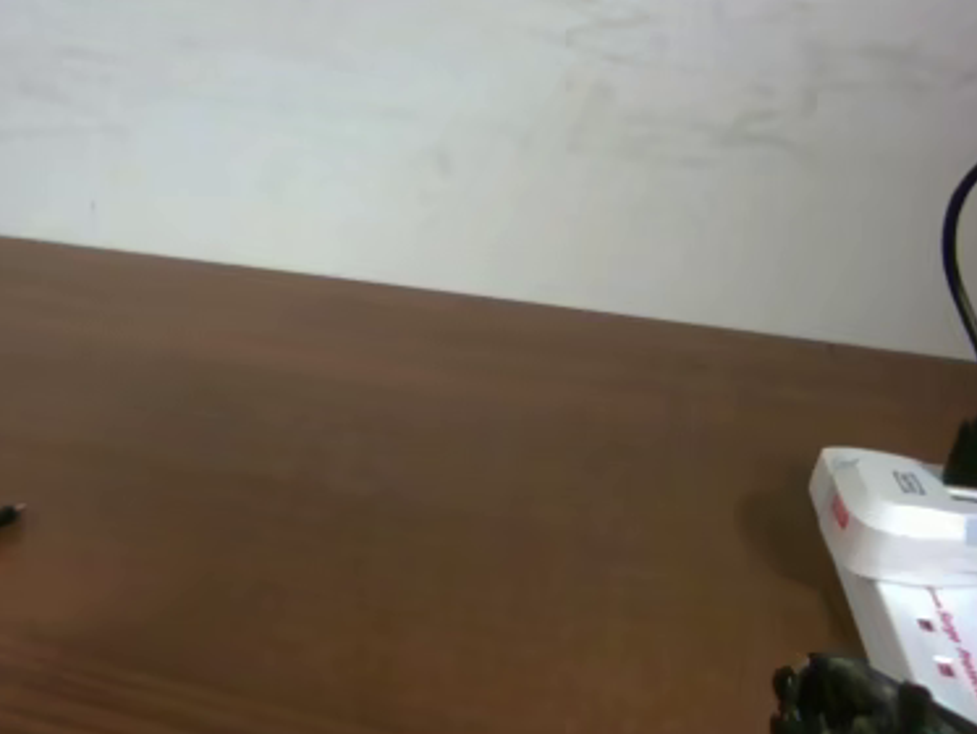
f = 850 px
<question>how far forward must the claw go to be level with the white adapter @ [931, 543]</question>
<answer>roughly 19.6 centimeters</answer>
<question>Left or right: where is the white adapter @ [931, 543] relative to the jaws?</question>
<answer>right</answer>
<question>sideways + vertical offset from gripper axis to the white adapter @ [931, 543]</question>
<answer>right 20.6 centimeters / down 12.3 centimeters</answer>
